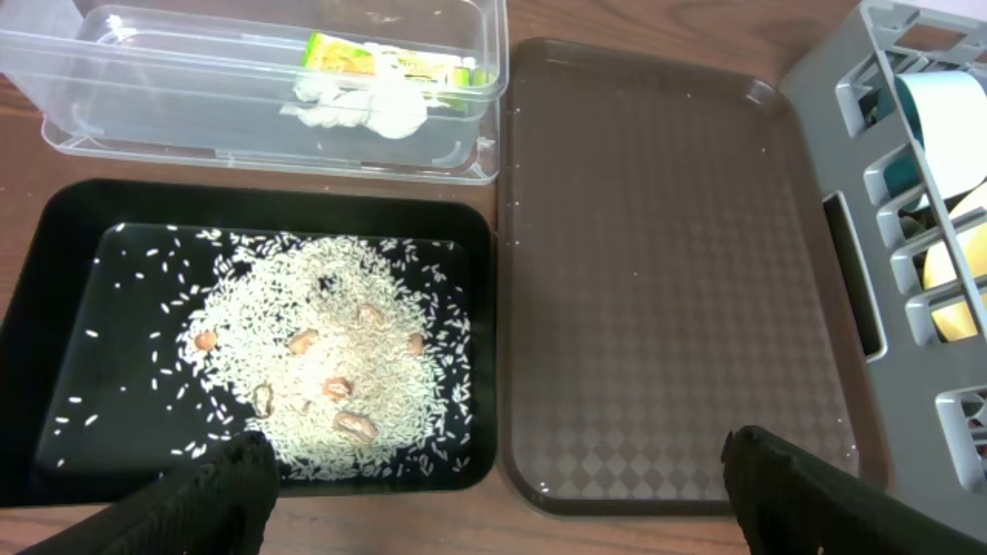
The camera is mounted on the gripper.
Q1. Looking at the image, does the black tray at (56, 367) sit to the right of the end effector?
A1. nope

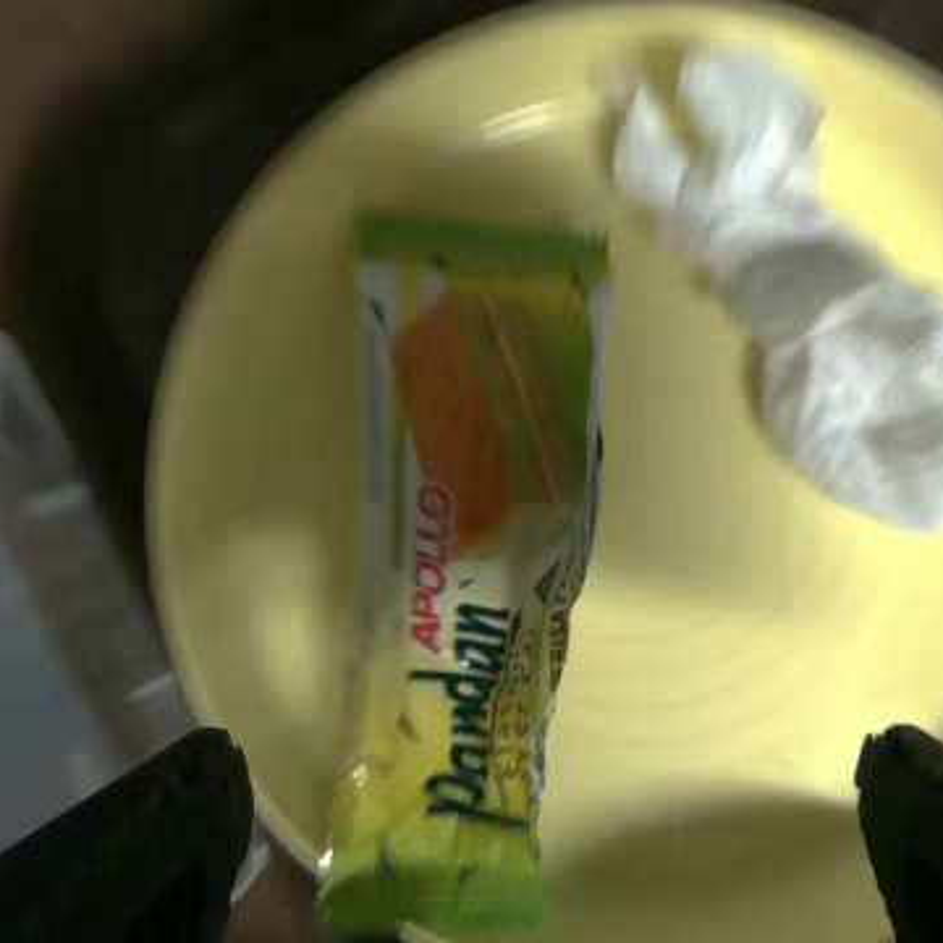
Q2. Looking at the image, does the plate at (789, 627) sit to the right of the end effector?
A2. yep

